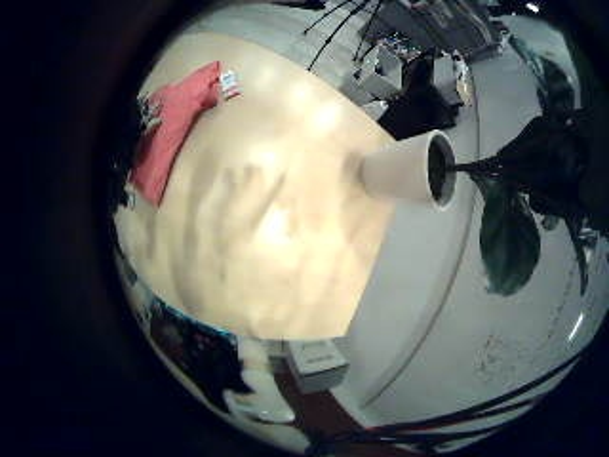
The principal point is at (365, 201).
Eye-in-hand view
Q: Depth reading at point (446,303) (centimeters)?
A: Approximately 57.2 centimetres
Q: Point (244,277) and point (347,246): which one is nearer to the camera?
A: Point (244,277)
Q: How far does point (431,168) lie from the point of view of this shot (centimeters)?
A: Approximately 36.9 centimetres
Q: Point (311,278) — depth (centimeters)?
A: Approximately 34.6 centimetres
Q: Quick one: depth of point (314,185) (centimeters)?
A: Approximately 34.0 centimetres
Q: Point (290,286) — depth (centimeters)?
A: Approximately 31.2 centimetres
